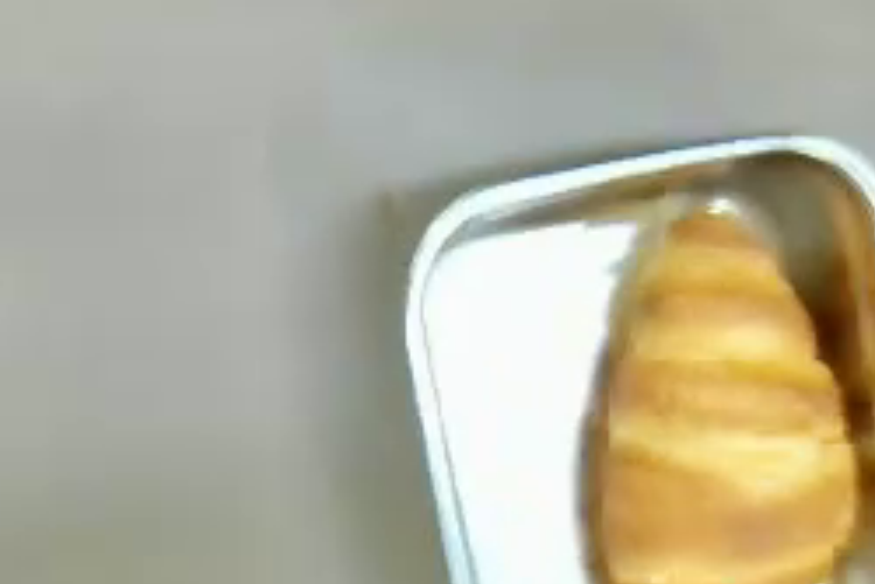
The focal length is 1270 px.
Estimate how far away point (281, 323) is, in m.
0.336
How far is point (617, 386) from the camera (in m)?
0.329
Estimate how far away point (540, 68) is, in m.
0.343
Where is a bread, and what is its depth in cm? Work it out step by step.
Location: (722, 494)
Endpoints: (593, 480), (855, 480)
Apparent size = 855 − 593 = 262 px
Actual size ≈ 7.0 cm
Depth = focal length × actual size / apparent size = 1270 × 7.0 / 262 = 33.9 cm
